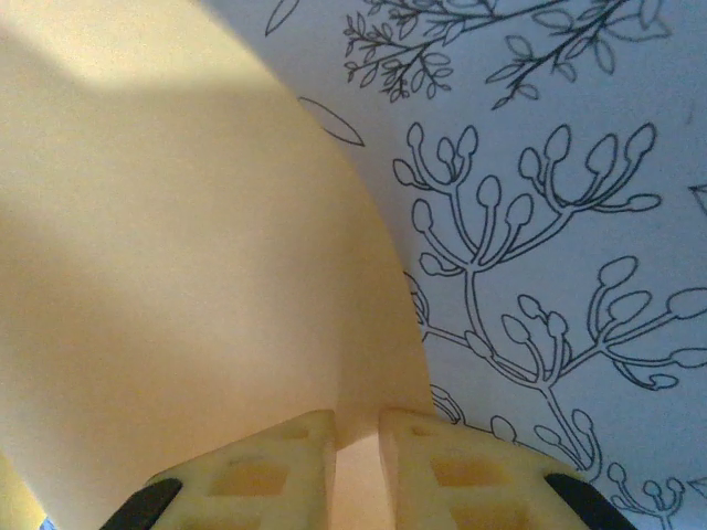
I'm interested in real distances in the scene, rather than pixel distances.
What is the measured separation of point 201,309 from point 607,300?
0.261 feet

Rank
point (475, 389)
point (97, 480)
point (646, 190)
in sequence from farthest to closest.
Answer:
point (97, 480)
point (475, 389)
point (646, 190)

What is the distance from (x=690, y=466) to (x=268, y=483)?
0.066 metres

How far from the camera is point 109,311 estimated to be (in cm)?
10.7

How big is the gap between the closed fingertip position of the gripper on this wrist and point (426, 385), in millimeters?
20

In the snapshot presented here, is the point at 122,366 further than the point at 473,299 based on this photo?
Yes

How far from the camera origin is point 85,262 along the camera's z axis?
0.103m

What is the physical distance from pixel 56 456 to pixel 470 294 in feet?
0.423

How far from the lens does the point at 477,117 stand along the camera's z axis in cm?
6.1

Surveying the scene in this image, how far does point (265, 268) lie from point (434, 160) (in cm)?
4.0

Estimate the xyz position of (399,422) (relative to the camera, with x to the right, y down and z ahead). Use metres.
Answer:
(0.008, 0.030, 0.081)

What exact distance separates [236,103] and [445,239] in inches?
1.72

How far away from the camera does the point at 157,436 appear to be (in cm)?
11.7

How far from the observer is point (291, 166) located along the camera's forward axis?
3.02 inches

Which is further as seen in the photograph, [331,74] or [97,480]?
[97,480]

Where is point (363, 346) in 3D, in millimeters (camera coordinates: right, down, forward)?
(1, 16, 85)

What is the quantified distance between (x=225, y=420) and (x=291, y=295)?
44 mm

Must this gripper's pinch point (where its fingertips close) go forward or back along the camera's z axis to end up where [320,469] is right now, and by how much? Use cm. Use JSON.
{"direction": "back", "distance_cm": 2.7}

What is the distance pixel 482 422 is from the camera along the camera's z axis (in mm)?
80

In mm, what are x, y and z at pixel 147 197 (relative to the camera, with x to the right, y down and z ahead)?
(-44, -14, 90)

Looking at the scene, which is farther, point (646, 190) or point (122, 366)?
point (122, 366)

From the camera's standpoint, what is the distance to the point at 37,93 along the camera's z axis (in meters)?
0.088

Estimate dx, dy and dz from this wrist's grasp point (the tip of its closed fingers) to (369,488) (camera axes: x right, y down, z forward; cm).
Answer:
(0.2, 1.5, 0.4)

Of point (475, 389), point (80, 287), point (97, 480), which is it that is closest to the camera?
point (475, 389)

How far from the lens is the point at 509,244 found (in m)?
0.066

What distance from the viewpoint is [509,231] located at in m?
0.065

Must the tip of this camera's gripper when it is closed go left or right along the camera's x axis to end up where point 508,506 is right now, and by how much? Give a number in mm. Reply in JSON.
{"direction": "right", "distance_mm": 20}
